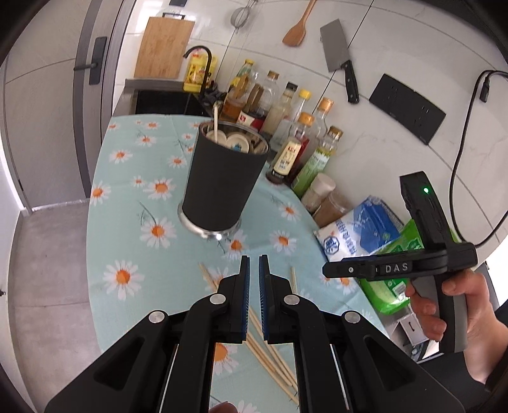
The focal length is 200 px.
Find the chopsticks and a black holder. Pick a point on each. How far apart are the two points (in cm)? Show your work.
Chopsticks: pixel (271, 364), depth ≈ 20.7 cm
Black holder: pixel (222, 181), depth ≈ 25.1 cm
Offset in the image plane ≈ 25.5 cm
Depth offset = 25.1 − 20.7 = 4.4 cm
Straight-line distance = √(offset in the image plane² + depth offset²) = √(25.5² + 4.4²) = 25.9 cm
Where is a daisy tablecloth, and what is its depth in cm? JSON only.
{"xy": [127, 222], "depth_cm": 27.5}
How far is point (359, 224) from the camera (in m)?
0.37
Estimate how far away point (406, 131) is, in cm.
29.4
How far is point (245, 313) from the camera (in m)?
0.08
